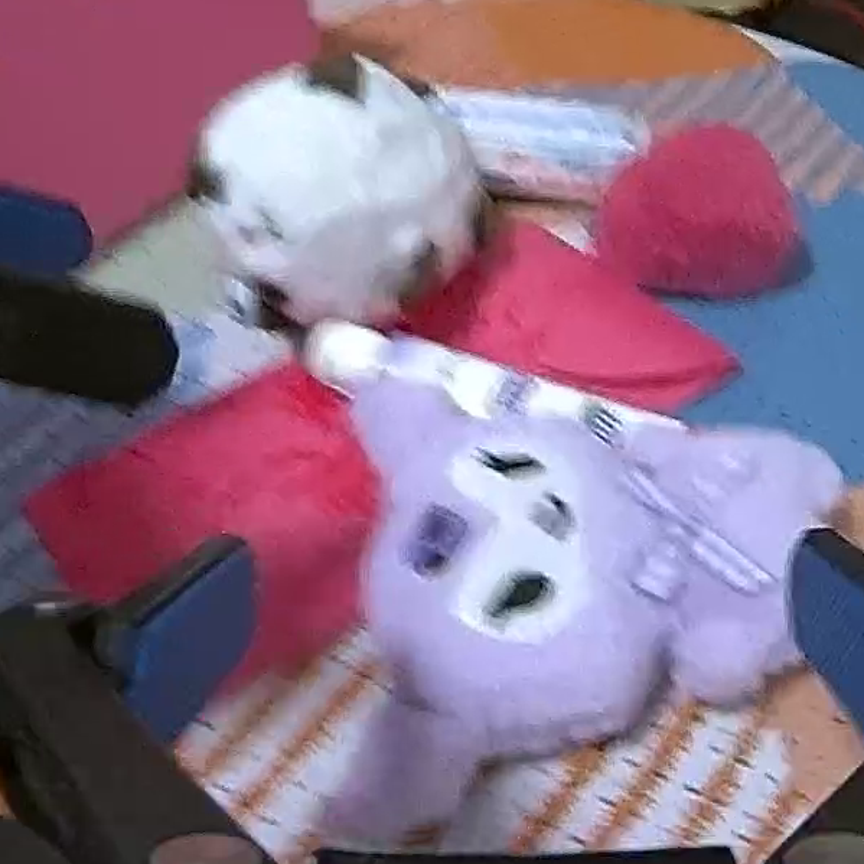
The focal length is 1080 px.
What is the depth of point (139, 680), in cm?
9.4
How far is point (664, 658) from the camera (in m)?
0.198
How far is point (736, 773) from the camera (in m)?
0.195
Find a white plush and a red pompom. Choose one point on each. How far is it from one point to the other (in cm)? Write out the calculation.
White plush: at (341, 198), depth ~ 27.1 cm
Red pompom: at (701, 218), depth ~ 30.2 cm
Difference across the image ~ 9.7 cm
Depth difference = 30.2 - 27.1 = 3.1 cm
Total distance = sqrt(difference across the image**2 + depth difference**2) = sqrt(9.7**2 + 3.1**2) = 10.2 cm
